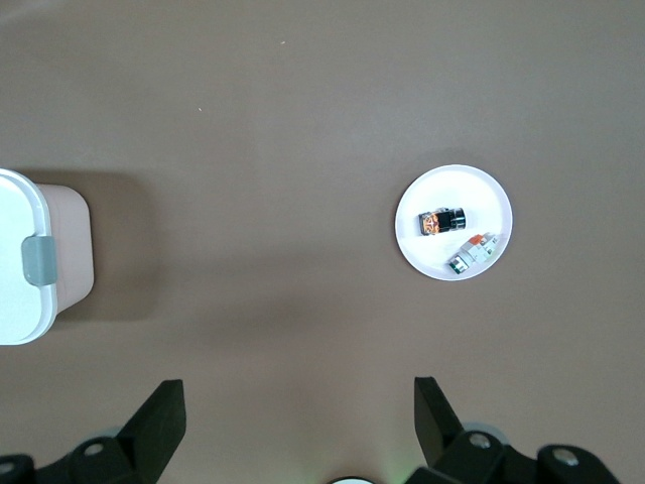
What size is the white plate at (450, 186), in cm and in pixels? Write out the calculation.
Physical span ≈ 18.5 cm
Opposite edges: (401, 249), (506, 196)
Apparent span = √((506 - 401)² + (249 - 196)²) = 118 px
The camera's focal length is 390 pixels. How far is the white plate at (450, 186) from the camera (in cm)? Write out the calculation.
Distance = focal length · physical span / apparent span = 390 · 18.5 / 118 = 61.1 cm
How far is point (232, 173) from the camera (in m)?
0.632
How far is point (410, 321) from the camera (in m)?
0.659
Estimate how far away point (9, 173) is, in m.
0.488
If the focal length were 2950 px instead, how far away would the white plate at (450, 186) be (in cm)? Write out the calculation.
Distance = focal length · physical span / apparent span = 2950 · 18.5 / 118 = 462.5 cm
